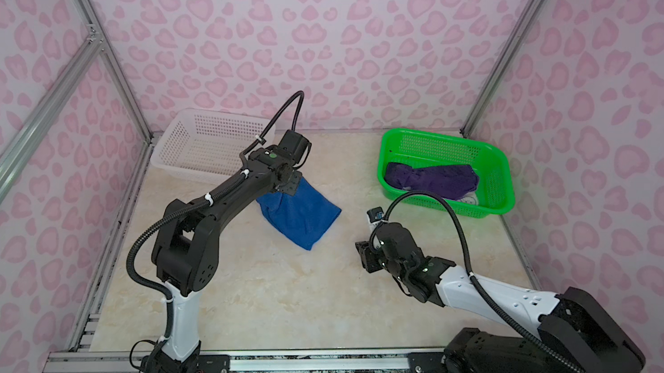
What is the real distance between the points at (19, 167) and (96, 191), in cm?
32.9
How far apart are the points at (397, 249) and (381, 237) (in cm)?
4.1
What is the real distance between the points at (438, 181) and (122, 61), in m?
1.05
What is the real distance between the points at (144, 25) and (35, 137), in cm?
43.8
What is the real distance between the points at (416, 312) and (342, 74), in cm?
71.9
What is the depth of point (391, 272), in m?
0.71
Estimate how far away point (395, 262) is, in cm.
68.7
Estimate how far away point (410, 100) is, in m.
1.17
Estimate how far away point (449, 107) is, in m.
1.19
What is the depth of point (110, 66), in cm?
101.4
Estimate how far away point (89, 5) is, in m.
0.88
